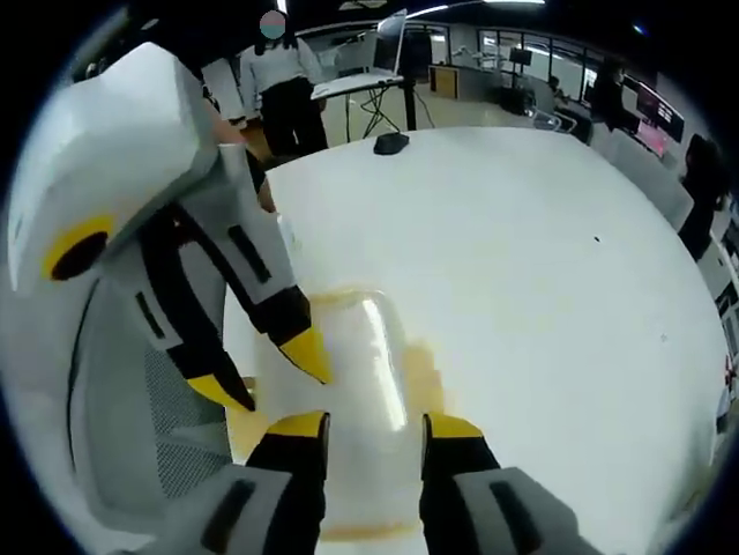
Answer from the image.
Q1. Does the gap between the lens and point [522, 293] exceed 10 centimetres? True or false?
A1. True

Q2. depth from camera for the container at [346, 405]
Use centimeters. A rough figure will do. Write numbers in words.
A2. Twenty centimetres

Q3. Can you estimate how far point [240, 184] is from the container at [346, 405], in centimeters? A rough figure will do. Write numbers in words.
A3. Nineteen centimetres

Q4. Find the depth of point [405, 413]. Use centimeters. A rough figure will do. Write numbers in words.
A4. Nineteen centimetres

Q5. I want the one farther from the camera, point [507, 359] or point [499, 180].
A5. Point [499, 180]

